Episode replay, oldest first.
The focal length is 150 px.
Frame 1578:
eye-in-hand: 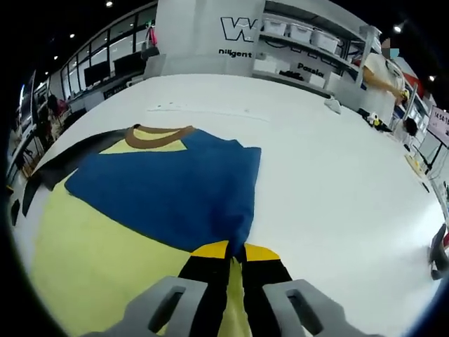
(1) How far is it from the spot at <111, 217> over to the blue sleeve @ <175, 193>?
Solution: Taking depth into account, the spot at <111, 217> and the blue sleeve @ <175, 193> are 8.3cm apart.
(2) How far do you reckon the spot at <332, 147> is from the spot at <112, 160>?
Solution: Measured point to point, the spot at <332, 147> and the spot at <112, 160> are 40.4cm apart.
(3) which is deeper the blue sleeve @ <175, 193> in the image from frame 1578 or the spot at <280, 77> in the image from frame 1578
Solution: Of the blue sleeve @ <175, 193> in the image from frame 1578 and the spot at <280, 77> in the image from frame 1578, the camera is farther from the spot at <280, 77> in the image from frame 1578.
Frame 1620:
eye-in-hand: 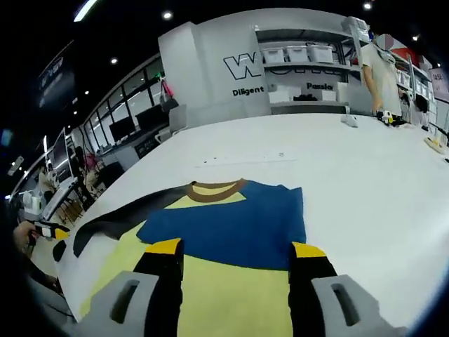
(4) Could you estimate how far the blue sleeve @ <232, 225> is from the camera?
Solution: The z-distance from the camera to the blue sleeve @ <232, 225> is 22.5cm.
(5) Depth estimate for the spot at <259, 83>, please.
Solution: Along the camera's viewing axis, the spot at <259, 83> is 209.6cm out.
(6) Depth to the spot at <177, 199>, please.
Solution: The spot at <177, 199> appears at a camera distance of 31.4cm.
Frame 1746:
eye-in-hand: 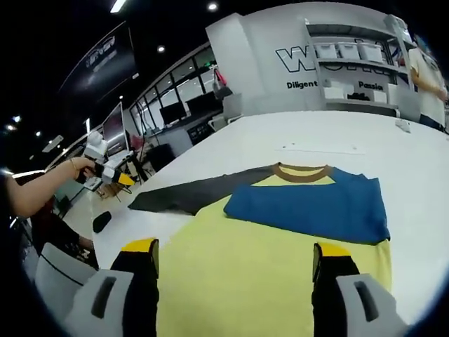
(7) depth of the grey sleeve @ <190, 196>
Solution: By my estimate, the grey sleeve @ <190, 196> is 34.8cm from the camera.
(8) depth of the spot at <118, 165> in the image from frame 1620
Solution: The range from the camera to the spot at <118, 165> in the image from frame 1620 is 197.4cm.
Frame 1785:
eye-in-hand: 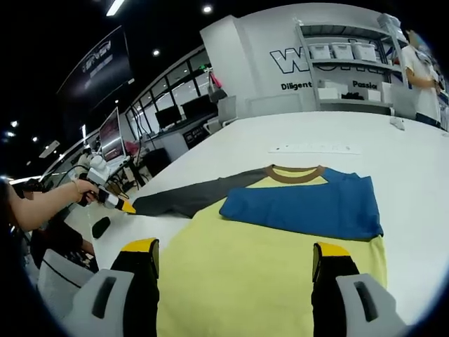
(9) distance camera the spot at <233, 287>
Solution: The spot at <233, 287> sits 15.3cm from the camera.
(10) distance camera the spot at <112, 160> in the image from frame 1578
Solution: Relative to the camera, the spot at <112, 160> in the image from frame 1578 sits at a depth of 17.1cm.
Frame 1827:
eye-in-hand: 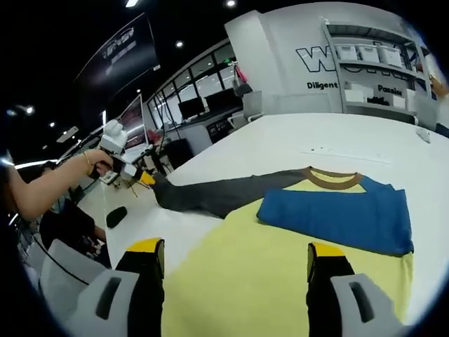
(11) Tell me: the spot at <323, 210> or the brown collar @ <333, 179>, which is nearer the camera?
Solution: Between the spot at <323, 210> and the brown collar @ <333, 179>, the lens is nearest to the spot at <323, 210>.
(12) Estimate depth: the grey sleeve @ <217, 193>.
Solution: The grey sleeve @ <217, 193> appears at a camera distance of 35.0cm.
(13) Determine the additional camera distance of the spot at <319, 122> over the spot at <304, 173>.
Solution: In this image, the spot at <319, 122> is behind the spot at <304, 173> by roughly 30.8cm.
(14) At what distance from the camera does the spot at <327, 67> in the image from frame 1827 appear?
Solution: In camera coordinates, the spot at <327, 67> in the image from frame 1827 has a depth of 150.3cm.
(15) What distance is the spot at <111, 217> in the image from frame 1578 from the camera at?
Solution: From where the picture was taken, the spot at <111, 217> in the image from frame 1578 is about 11.7cm away.
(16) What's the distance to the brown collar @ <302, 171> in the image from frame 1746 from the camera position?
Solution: The brown collar @ <302, 171> in the image from frame 1746 is at a depth of 30.8cm.
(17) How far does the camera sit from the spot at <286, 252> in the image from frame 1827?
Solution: Seen from the camera, the spot at <286, 252> in the image from frame 1827 lies at a depth of 17.9cm.
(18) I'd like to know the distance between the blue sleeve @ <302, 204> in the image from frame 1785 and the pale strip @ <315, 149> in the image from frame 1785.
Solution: The vector from the blue sleeve @ <302, 204> in the image from frame 1785 to the pale strip @ <315, 149> in the image from frame 1785 has a length of 23.5cm.
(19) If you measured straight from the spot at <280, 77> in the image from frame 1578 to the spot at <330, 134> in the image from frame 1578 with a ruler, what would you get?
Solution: Taking depth into account, the spot at <280, 77> in the image from frame 1578 and the spot at <330, 134> in the image from frame 1578 are 161.7cm apart.
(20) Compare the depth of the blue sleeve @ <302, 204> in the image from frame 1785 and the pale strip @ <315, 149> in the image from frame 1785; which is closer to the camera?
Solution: When the blue sleeve @ <302, 204> in the image from frame 1785 and the pale strip @ <315, 149> in the image from frame 1785 are compared by distance to the camera, the closer is the blue sleeve.
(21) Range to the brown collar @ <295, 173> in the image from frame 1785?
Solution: From the lens, the brown collar @ <295, 173> in the image from frame 1785 is about 31.6cm away.
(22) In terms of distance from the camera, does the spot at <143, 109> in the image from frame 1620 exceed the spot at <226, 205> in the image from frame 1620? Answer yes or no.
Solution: Yes.
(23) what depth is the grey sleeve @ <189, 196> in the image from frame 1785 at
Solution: The grey sleeve @ <189, 196> in the image from frame 1785 appears at a camera distance of 36.4cm.
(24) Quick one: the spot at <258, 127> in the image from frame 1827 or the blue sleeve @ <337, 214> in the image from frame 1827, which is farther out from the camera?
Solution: Checking the blue sleeve @ <337, 214> in the image from frame 1827 against the spot at <258, 127> in the image from frame 1827, the farther from the camera turns out to be the spot at <258, 127> in the image from frame 1827.
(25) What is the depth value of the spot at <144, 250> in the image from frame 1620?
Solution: The spot at <144, 250> in the image from frame 1620 is at a depth of 20.6cm.
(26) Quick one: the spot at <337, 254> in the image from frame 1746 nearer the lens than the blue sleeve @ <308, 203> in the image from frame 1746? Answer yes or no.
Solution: Yes.
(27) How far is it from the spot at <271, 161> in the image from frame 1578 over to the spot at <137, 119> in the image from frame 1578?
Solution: The spot at <271, 161> in the image from frame 1578 and the spot at <137, 119> in the image from frame 1578 are 30.7cm apart.
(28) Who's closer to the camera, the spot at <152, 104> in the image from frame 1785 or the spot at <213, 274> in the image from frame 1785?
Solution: Of the spot at <213, 274> in the image from frame 1785 and the spot at <152, 104> in the image from frame 1785, the one nearer the lens is the spot at <213, 274> in the image from frame 1785.
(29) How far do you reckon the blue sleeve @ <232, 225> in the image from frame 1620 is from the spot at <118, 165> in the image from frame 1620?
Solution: The spot at <118, 165> in the image from frame 1620 lies at a distance from the blue sleeve @ <232, 225> in the image from frame 1620 of about 262.3cm.
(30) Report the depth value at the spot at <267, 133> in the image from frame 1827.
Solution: By my estimate, the spot at <267, 133> in the image from frame 1827 is 65.9cm from the camera.
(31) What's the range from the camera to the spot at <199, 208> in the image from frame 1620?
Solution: The camera is separated from the spot at <199, 208> in the image from frame 1620 by 27.5cm.
